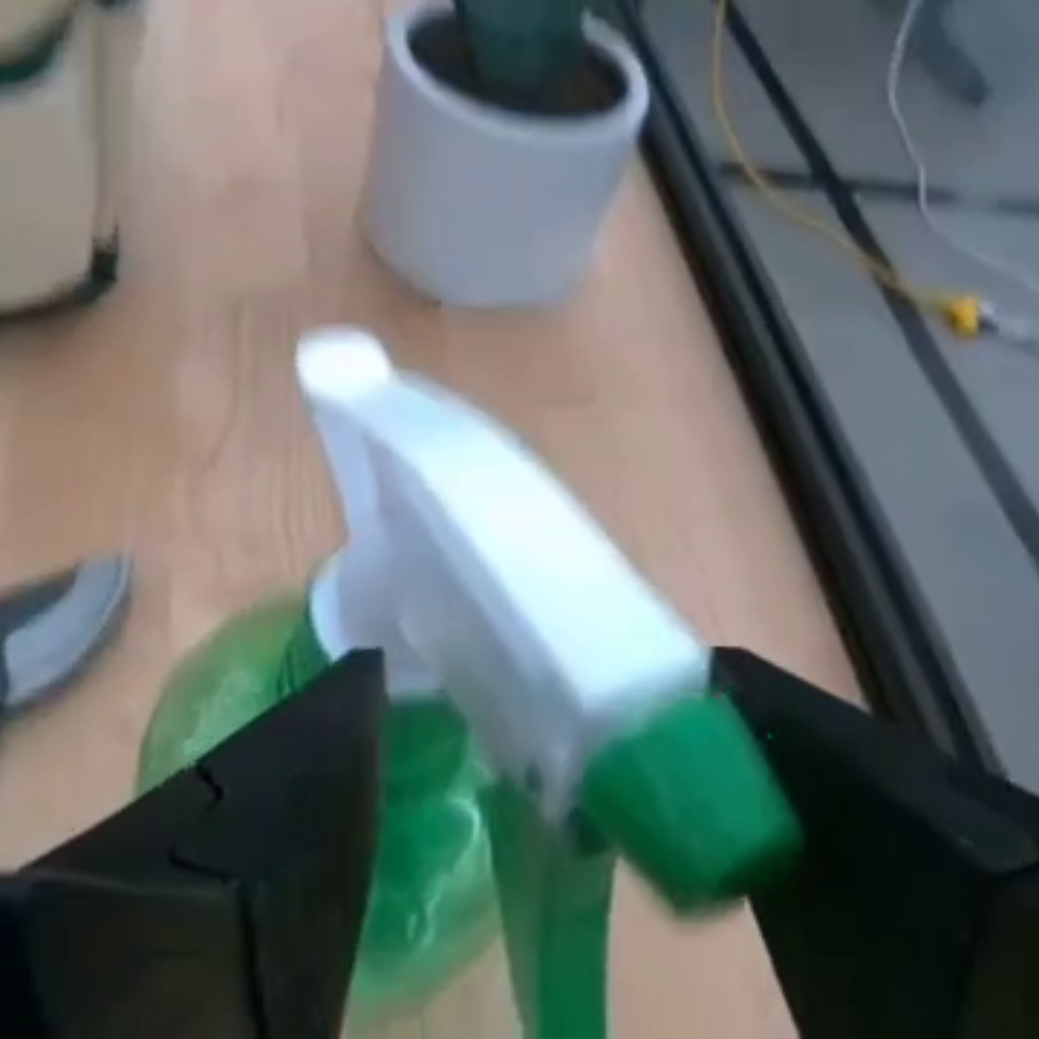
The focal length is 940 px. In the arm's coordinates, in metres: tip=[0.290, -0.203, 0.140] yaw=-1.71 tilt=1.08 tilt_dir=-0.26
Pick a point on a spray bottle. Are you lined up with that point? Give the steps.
Spray bottle: pixel (489, 564)
Where the gripper would land if it went straight down: (538, 687)
Offset right in the picture ≈ -0.012 m
Offset up in the picture ≈ -0.001 m
Picture right, in the arm's axes = (cos(yaw), sin(yaw)) = (cos(-1.71), sin(-1.71)) = (-0.139, -0.990)
Picture up, in the arm's axes = (-sin(yaw), cos(yaw)) = (0.990, -0.139)
Move = offset right * picture right + offset up * picture up = -0.012 * (-0.139, -0.990) + (-0.001) * (0.990, -0.139) = (0.001, 0.012) m
New position = tip + move = (0.290, -0.203) + (0.001, 0.012) = (0.291, -0.191) m
Distance to move = sqrt(0.001^2 + 0.012^2) = 0.012 m
Lined up (within 0.02 m)? 0.012 < 0.02, so yes
